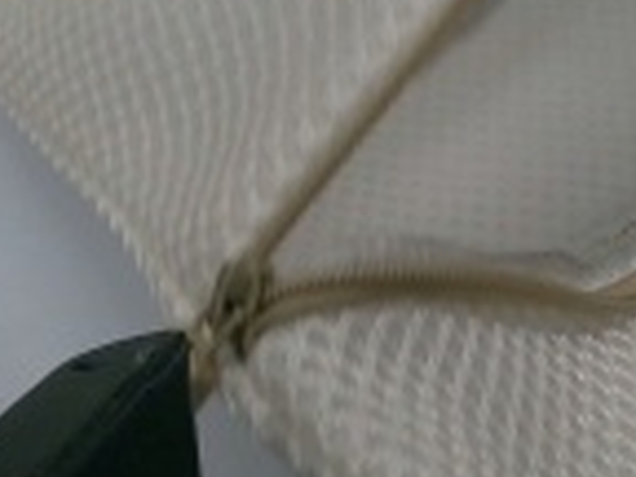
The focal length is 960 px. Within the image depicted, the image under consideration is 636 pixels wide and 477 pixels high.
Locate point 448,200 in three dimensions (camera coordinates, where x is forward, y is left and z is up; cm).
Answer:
(16.2, -2.2, 0.6)

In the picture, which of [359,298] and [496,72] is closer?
[359,298]

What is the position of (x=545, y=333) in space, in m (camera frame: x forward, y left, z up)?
(0.126, -0.031, -0.013)

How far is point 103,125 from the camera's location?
18.3cm

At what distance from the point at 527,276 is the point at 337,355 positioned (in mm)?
36

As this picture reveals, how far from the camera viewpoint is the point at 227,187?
0.520ft

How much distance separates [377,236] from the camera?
0.153 metres

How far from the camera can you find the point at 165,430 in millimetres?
90

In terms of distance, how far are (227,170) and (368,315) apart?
0.168ft

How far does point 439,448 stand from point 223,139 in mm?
80

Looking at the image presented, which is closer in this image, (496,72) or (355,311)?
(355,311)

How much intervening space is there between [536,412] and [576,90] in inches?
3.15

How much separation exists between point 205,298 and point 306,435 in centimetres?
3.1

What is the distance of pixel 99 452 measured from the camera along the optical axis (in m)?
0.078

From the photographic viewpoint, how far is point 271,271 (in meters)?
0.135

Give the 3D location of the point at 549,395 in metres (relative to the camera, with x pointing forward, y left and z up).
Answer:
(0.118, -0.029, -0.020)

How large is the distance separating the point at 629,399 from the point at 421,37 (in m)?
0.086

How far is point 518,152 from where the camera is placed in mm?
167

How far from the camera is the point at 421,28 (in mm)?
179

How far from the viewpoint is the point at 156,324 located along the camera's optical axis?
0.522 ft
